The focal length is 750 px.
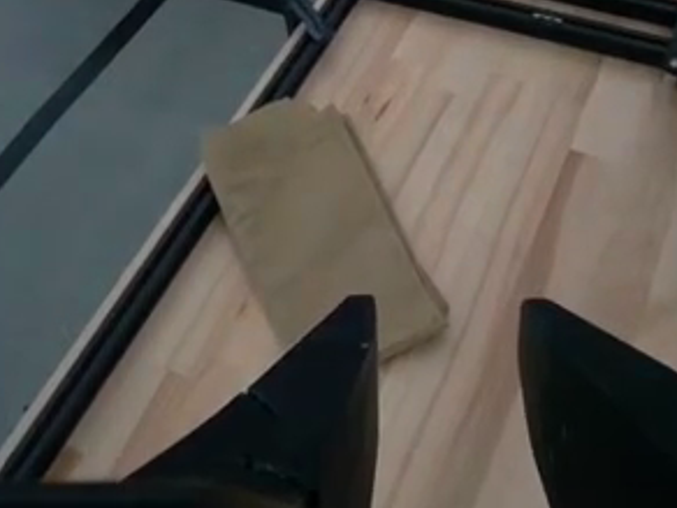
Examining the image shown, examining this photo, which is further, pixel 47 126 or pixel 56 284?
pixel 47 126

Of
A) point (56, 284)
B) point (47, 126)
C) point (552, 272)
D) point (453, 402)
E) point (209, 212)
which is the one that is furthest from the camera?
point (47, 126)

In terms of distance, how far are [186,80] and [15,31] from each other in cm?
56.8

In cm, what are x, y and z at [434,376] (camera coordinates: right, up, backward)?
(6.8, -8.6, -53.0)

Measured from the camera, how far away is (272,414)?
7.1 cm

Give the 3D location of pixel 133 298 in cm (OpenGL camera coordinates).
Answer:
(-15.7, -3.3, -58.9)

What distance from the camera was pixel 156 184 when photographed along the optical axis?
1785 mm

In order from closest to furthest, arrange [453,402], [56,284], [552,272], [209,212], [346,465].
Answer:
1. [346,465]
2. [453,402]
3. [552,272]
4. [209,212]
5. [56,284]

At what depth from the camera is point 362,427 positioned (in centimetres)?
8.5

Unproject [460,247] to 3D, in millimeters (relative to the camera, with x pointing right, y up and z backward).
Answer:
(96, 6, -587)

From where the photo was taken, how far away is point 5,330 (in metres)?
1.620

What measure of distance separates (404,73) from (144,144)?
1.272 meters

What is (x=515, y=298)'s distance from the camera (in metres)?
0.556

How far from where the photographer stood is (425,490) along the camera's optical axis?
491 mm

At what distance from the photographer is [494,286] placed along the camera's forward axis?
1.848 ft

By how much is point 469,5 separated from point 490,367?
377 millimetres

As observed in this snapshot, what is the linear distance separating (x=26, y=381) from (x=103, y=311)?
1091mm

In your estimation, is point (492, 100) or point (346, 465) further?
point (492, 100)

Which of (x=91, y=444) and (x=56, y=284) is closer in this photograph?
(x=91, y=444)

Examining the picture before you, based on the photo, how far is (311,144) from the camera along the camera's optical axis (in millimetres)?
639

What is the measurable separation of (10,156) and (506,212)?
1.599 m

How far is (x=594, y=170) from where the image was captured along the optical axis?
617mm

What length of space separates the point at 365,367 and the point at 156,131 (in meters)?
1.873
